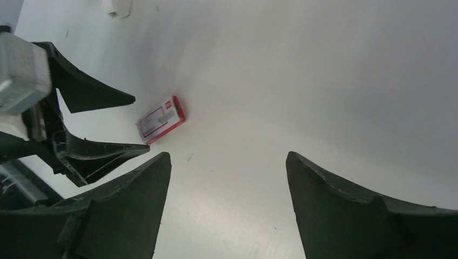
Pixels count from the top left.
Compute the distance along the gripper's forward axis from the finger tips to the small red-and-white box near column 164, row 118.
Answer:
11.8 cm.
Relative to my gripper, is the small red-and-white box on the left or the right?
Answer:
From what I can see, left.
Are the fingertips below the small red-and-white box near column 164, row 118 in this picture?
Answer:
Yes.
